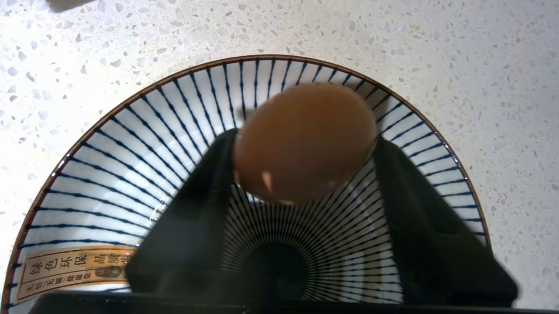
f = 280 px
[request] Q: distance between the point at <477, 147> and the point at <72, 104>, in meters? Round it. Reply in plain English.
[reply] As the crow flies, the point at <477, 147> to the point at <72, 104> is 0.21 m.
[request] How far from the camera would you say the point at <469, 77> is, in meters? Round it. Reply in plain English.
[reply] The point at <469, 77> has a depth from the camera of 0.16 m.
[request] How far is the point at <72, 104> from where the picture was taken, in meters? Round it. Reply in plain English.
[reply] The estimated depth of the point at <72, 104> from the camera is 0.12 m.
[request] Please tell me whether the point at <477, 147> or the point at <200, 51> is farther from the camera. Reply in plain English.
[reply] Between the point at <477, 147> and the point at <200, 51>, the more distant from the lens is the point at <477, 147>.
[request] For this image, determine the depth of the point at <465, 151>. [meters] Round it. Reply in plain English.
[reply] In camera coordinates, the point at <465, 151> has a depth of 0.16 m.
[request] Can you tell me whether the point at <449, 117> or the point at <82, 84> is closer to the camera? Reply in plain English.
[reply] Between the point at <82, 84> and the point at <449, 117>, the nearer to the camera turns out to be the point at <82, 84>.
